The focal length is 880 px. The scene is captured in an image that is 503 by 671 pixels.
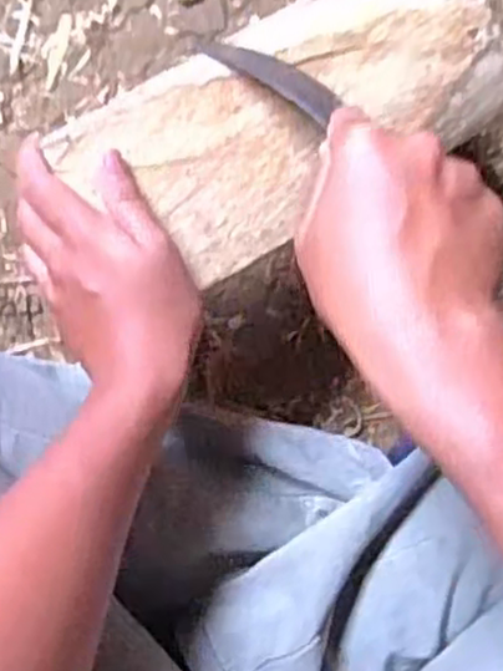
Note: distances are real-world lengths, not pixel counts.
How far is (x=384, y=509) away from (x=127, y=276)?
0.185 meters

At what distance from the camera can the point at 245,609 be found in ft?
1.544

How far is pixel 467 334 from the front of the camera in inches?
13.57

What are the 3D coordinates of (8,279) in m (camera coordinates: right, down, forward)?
(-0.170, -0.037, 0.614)

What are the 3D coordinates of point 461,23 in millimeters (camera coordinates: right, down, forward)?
(120, -176, 560)

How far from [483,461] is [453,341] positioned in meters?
0.047

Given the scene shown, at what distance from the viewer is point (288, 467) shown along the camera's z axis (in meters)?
0.545

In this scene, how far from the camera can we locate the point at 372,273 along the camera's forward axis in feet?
1.210

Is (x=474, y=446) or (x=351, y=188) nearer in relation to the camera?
(x=474, y=446)

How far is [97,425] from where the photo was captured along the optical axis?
41.2 centimetres

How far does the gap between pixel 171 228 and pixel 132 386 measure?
110 mm

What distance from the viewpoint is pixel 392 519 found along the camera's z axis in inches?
18.67

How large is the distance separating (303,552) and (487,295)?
0.187 m

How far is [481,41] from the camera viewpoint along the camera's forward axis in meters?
0.565

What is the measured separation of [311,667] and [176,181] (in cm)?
27.9

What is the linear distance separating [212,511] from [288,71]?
25.4 cm

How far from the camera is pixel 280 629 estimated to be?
1.521 ft

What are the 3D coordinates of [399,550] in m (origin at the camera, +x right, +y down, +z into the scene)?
(0.080, 0.118, 0.473)

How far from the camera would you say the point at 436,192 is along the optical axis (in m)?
0.378
